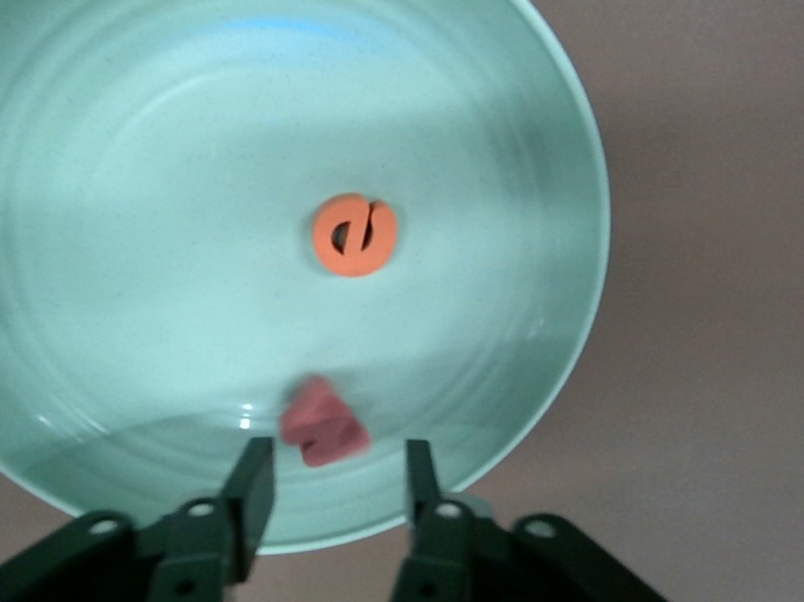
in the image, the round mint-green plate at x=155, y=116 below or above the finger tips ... Above.
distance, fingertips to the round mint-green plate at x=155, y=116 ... 11.9cm.
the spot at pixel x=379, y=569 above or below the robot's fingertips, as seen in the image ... Below.
